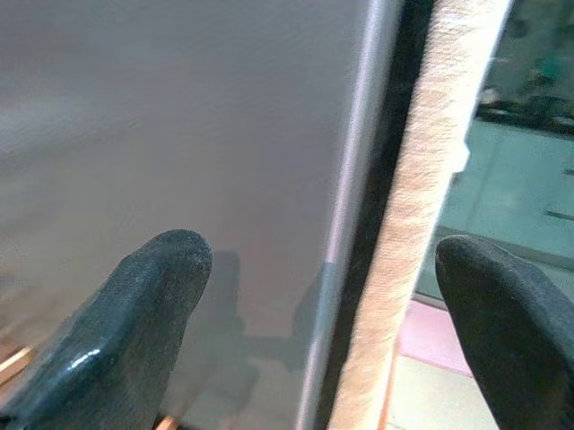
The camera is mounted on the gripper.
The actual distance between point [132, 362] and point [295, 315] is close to 14.6 centimetres.
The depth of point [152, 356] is 6.7 centimetres.
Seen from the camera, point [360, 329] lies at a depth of 19.5 centimetres.
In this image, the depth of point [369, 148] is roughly 15.1 centimetres.
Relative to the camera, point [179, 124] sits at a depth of 17.1 centimetres.
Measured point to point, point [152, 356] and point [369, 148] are 11.5 centimetres apart.
